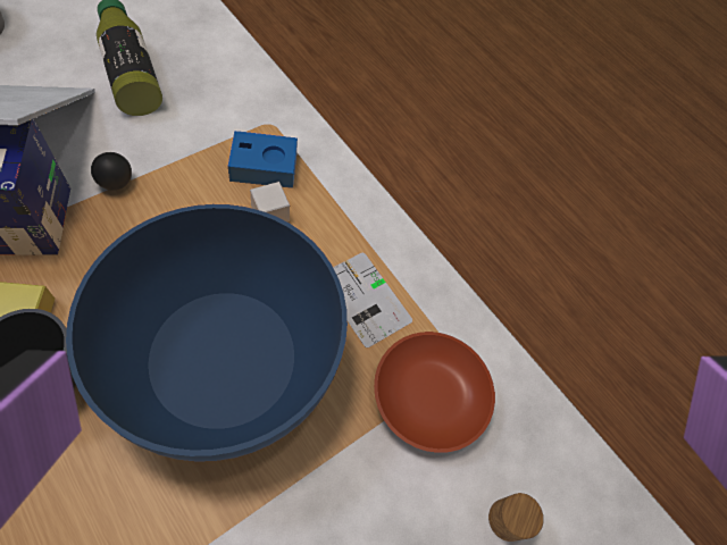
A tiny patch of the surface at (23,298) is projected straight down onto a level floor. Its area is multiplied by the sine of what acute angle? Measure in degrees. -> 90
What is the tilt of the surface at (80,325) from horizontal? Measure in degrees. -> 87
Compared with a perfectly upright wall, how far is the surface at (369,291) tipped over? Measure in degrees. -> 90
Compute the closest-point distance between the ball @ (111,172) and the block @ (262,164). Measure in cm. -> 9.1
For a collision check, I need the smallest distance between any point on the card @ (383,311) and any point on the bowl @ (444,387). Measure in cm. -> 2.2
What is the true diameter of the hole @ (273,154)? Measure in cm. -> 2.3
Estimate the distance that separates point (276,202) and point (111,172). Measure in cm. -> 15.5
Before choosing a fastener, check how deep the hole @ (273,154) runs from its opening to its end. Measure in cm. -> 0.6
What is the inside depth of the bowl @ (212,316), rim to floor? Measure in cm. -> 8.7
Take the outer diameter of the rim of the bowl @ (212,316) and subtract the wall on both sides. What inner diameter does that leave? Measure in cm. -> 18.9
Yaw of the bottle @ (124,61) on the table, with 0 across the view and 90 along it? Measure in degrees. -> 68
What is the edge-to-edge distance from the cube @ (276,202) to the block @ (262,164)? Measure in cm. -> 1.5
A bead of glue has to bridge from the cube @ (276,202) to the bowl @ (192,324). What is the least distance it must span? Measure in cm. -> 4.8
